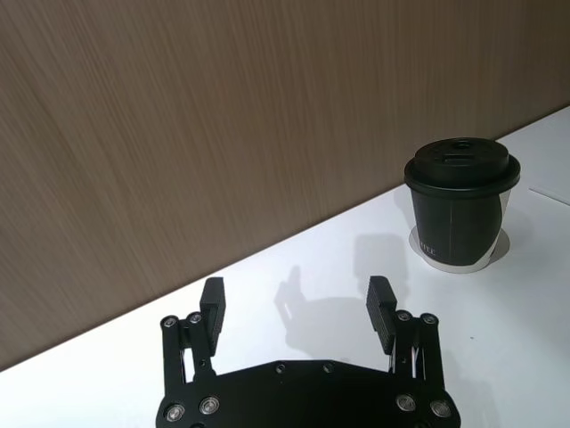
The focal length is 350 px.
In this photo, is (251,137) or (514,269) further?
(251,137)

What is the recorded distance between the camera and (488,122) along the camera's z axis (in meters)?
0.535

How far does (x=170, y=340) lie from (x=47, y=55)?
25.3 centimetres

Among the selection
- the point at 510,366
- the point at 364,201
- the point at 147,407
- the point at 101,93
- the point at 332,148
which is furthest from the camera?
the point at 364,201

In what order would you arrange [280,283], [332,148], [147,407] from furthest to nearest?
1. [332,148]
2. [280,283]
3. [147,407]

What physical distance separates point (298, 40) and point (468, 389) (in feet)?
1.097

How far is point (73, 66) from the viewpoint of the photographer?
277 mm

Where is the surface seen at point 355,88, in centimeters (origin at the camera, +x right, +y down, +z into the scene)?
(8.3, -14.7, 40.4)

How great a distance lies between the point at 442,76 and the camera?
45.6 centimetres

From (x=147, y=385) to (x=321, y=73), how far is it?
0.343 m

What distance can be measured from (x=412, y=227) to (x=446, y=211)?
11.4cm

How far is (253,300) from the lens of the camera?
34.8 centimetres

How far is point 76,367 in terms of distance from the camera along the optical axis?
1.049 feet

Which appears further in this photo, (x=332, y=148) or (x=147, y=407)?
(x=332, y=148)

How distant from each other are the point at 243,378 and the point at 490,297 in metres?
0.258

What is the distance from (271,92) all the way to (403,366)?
0.298 m

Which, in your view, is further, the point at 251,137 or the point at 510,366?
the point at 251,137

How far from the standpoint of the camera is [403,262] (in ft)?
1.151

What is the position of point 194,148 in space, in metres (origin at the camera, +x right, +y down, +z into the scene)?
(-0.088, -0.066, 0.346)

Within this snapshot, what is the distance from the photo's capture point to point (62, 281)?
0.337 metres

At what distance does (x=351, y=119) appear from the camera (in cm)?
41.9

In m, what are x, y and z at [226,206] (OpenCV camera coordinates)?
(-0.063, -0.010, 0.387)

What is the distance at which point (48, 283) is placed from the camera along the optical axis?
1.086 feet
